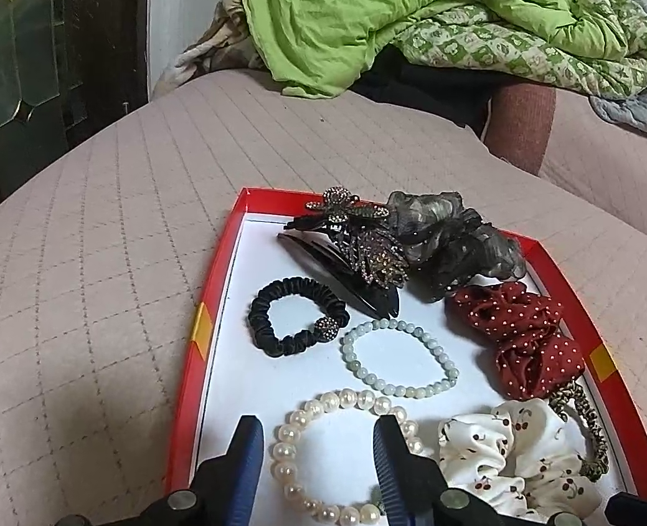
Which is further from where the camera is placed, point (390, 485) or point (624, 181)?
point (624, 181)

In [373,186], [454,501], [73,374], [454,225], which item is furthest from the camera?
[373,186]

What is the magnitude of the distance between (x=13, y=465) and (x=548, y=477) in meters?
0.263

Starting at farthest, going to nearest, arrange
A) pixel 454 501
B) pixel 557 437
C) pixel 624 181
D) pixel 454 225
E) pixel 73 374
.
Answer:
pixel 624 181 > pixel 454 225 > pixel 73 374 > pixel 557 437 > pixel 454 501

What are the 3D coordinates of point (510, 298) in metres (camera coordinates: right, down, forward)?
(0.123, 0.020, 0.230)

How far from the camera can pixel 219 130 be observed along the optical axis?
0.444 m

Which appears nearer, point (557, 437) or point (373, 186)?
point (557, 437)

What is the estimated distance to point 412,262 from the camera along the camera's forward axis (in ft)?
0.845

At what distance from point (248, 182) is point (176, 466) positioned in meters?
0.274

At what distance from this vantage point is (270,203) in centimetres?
28.4

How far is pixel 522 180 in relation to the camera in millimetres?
534

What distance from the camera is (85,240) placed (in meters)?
0.255

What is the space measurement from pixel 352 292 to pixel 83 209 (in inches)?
9.68

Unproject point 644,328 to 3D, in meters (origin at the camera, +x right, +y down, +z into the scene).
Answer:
(0.351, 0.053, 0.305)

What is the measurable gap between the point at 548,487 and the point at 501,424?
0.129 ft

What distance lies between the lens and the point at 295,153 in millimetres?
417

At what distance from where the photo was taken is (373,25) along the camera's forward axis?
536mm

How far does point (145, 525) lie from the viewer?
0.198 feet

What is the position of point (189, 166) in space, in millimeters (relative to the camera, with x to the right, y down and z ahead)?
(-133, -101, 362)

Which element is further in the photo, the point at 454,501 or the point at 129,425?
the point at 129,425

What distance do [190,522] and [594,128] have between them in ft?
2.557

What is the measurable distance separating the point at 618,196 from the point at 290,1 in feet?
2.231

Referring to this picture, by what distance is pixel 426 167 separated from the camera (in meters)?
0.455
